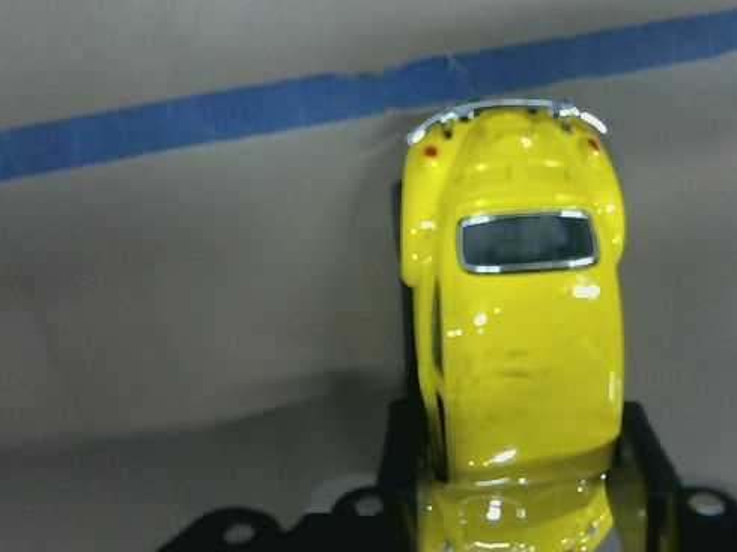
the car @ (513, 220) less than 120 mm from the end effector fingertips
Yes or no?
yes

